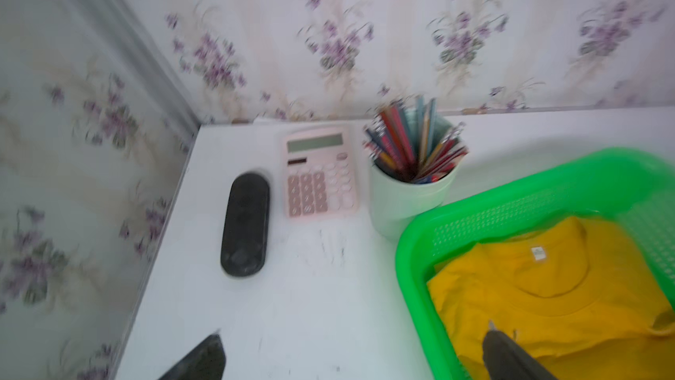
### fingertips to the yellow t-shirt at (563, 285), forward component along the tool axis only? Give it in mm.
193 millimeters

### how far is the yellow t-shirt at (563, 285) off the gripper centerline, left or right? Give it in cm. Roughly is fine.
27 centimeters to the right

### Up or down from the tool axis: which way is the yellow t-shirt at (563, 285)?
down

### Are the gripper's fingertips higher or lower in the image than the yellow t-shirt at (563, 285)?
lower

